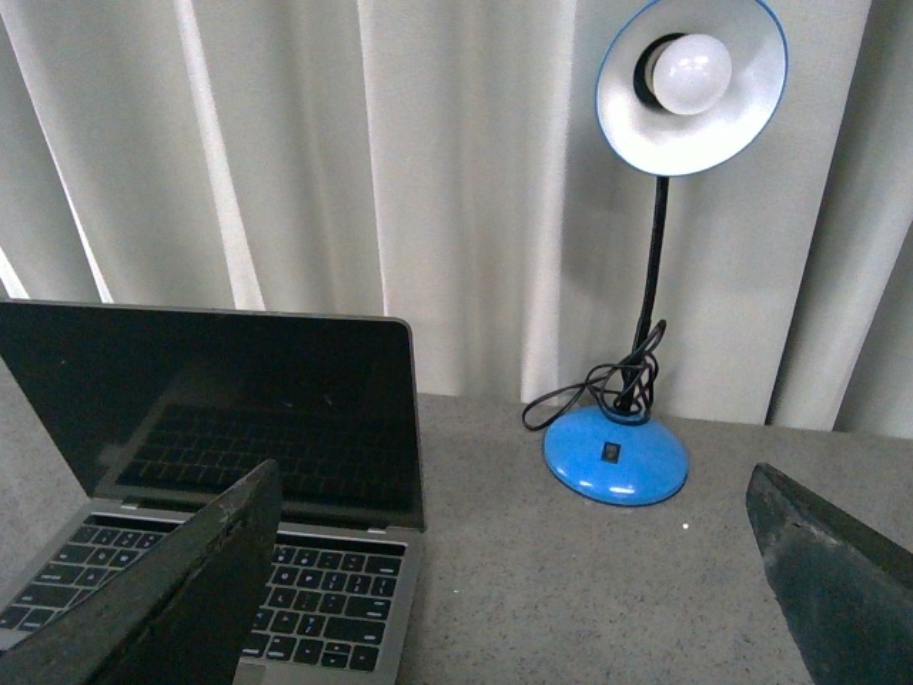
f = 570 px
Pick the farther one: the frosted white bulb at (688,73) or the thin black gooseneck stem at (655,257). The thin black gooseneck stem is deeper.
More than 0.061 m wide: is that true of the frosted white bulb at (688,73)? No.
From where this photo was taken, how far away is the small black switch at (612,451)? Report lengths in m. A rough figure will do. Maybe 0.53 m.
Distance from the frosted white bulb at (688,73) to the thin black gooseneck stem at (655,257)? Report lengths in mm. 170 mm or so.
